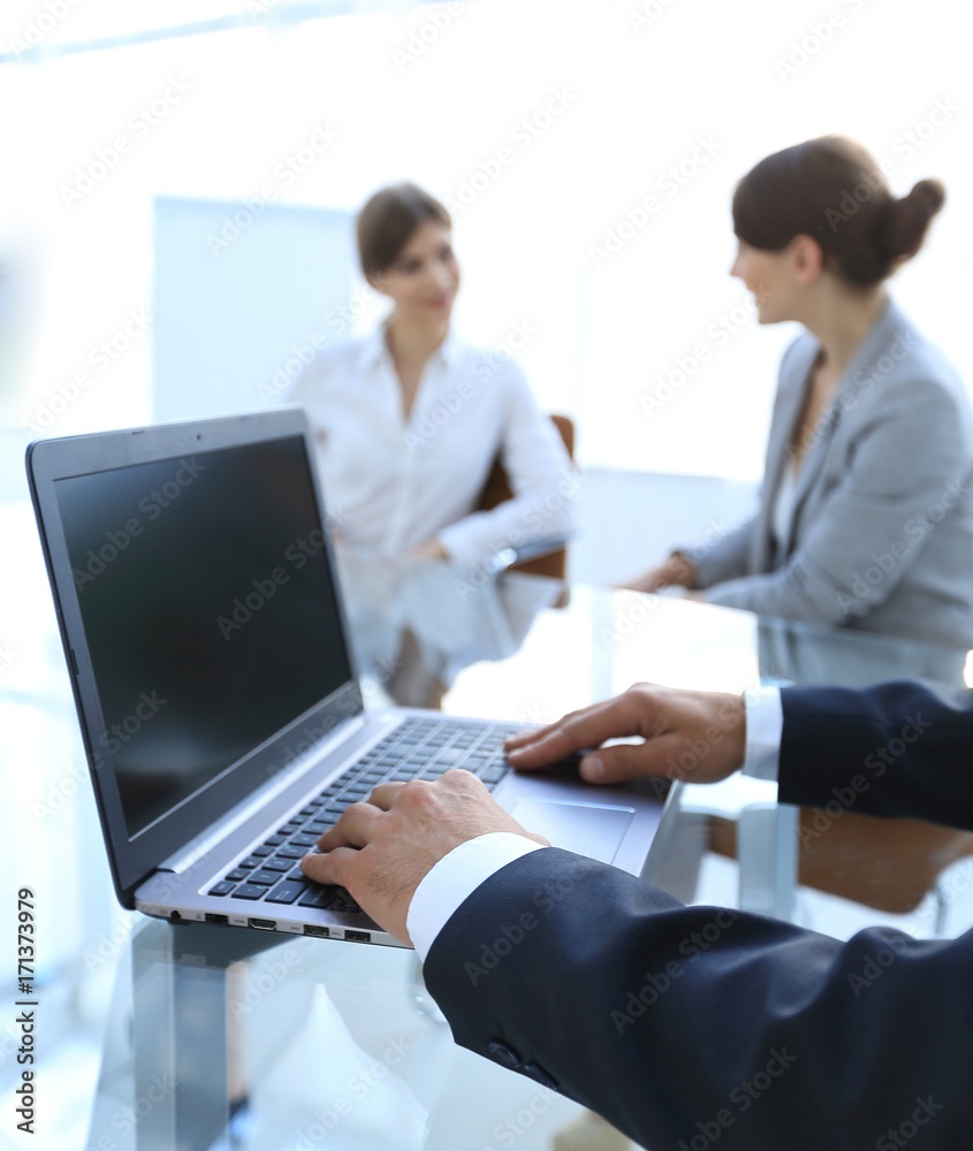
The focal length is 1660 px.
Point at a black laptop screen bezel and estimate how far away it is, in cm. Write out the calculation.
Pixel: (75, 643)
Edge pixels: (154, 426), (185, 844)
Apparent span = √((185 − 154)² + (844 − 426)²) = 419 px
Physical span ≈ 22.5 cm
Depth = focal length × physical span / apparent span = 1660 × 22.5 / 419 = 89.1 cm
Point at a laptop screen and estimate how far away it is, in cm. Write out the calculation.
Pixel: (199, 612)
Edge pixels: (168, 813), (217, 450)
Apparent span = √((217 − 168)² + (813 − 450)²) = 366 px
Physical span ≈ 21.0 cm
Depth = focal length × physical span / apparent span = 1660 × 21.0 / 366 = 95.2 cm
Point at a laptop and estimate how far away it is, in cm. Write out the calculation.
Pixel: (248, 680)
Edge pixels: (45, 441), (395, 943)
Apparent span = √((395 − 45)² + (943 − 441)²) = 612 px
Physical span ≈ 34.9 cm
Depth = focal length × physical span / apparent span = 1660 × 34.9 / 612 = 94.7 cm
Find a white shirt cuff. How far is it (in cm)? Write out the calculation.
Pixel: (458, 882)
Edge pixels: (408, 930), (512, 832)
Apparent span = √((512 − 408)² + (930 − 832)²) = 143 px
Physical span ≈ 6.8 cm
Depth = focal length × physical span / apparent span = 1660 × 6.8 / 143 = 78.9 cm
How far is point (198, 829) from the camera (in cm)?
91.7
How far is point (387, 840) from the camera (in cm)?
83.7
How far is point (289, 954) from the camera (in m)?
0.861
